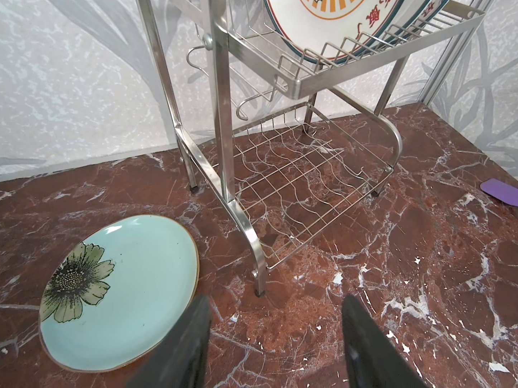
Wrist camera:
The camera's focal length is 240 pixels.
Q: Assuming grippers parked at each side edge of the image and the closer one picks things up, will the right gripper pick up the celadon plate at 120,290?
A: no
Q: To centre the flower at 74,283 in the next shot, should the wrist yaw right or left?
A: left
